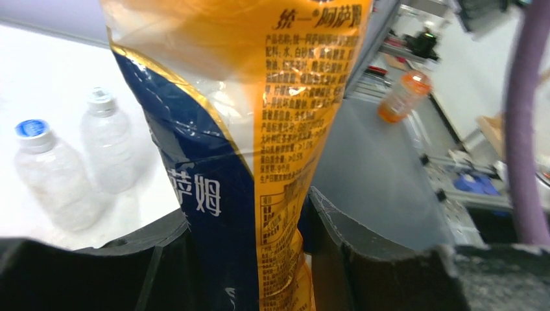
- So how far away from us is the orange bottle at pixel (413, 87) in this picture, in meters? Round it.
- 0.77 m or so.
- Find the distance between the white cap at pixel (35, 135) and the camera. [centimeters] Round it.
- I'd say 28 cm.
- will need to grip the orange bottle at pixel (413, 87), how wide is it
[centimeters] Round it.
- My estimate is 8 cm.
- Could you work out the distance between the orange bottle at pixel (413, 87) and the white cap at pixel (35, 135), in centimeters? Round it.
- approx 81 cm
